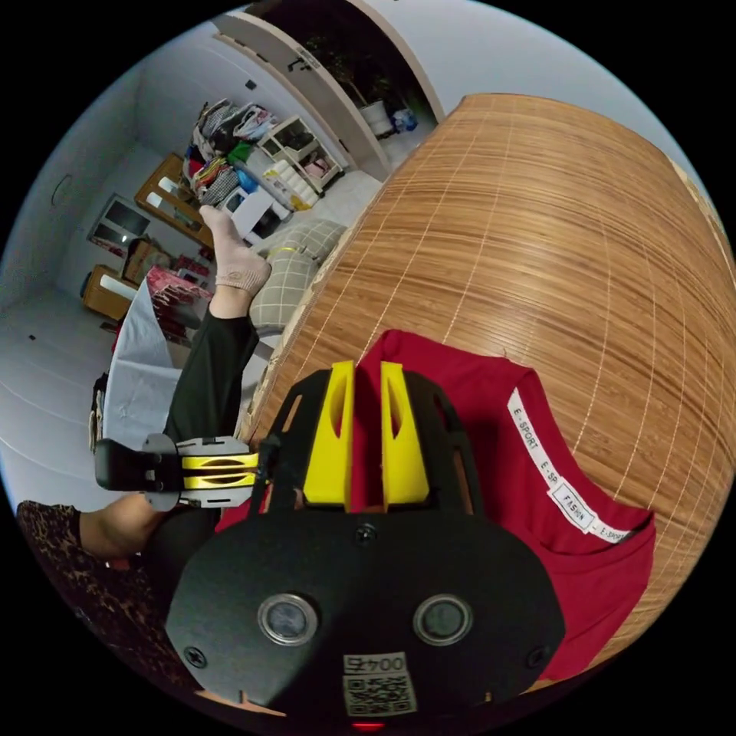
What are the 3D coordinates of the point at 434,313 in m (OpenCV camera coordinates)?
(0.054, -0.050, 0.169)

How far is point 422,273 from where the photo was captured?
18.3 centimetres

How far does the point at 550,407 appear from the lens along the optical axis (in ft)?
0.374

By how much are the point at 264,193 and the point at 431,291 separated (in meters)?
1.990

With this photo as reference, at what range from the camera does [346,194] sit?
49.97 inches

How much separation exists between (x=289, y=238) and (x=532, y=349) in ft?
1.625

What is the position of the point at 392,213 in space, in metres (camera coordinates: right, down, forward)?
(0.028, -0.198, 0.222)

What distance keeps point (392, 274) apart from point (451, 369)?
0.117m

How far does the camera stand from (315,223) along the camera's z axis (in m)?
0.434

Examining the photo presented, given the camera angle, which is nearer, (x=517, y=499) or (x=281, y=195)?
(x=517, y=499)

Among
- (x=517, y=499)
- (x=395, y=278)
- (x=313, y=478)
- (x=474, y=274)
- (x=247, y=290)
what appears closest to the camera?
(x=313, y=478)

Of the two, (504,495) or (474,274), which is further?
(474,274)

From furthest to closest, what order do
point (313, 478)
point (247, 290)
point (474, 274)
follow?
point (247, 290), point (474, 274), point (313, 478)

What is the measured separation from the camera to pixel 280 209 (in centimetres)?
144.0

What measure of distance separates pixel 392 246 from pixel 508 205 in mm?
140

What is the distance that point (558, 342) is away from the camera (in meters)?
0.119

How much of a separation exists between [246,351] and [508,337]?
39.4 centimetres

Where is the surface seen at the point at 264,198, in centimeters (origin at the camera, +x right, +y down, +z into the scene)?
(-87.2, -144.2, 127.9)

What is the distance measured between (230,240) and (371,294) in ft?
1.150

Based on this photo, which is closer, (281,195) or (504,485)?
(504,485)

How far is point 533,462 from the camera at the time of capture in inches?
4.22

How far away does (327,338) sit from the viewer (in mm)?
214

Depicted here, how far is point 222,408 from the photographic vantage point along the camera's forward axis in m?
0.301
